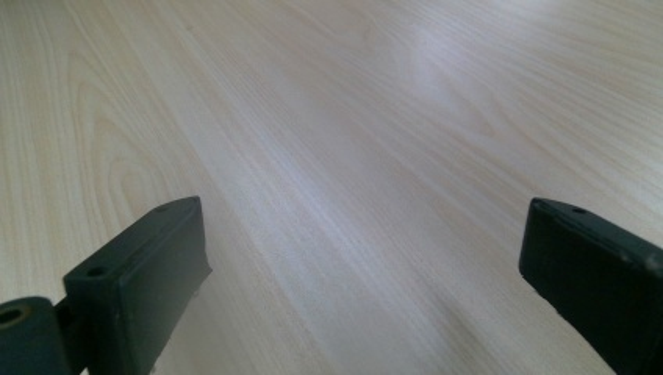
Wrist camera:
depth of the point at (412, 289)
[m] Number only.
0.135

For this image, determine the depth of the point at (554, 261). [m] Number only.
0.083

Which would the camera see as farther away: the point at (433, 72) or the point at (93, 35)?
point at (93, 35)

